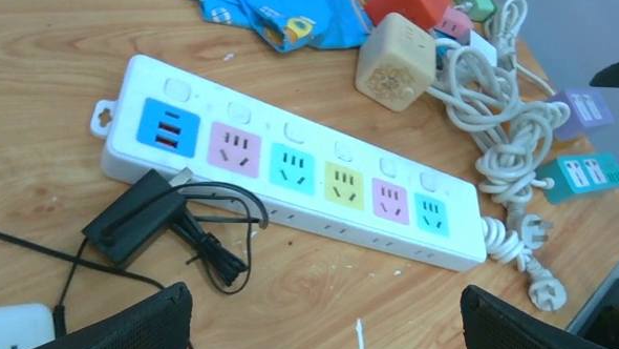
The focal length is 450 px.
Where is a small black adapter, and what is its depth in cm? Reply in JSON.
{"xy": [123, 231], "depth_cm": 22.9}
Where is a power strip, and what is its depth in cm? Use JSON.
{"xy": [340, 189], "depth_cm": 32.6}
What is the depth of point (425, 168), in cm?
38.7
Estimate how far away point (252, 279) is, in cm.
29.7
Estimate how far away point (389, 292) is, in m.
0.35
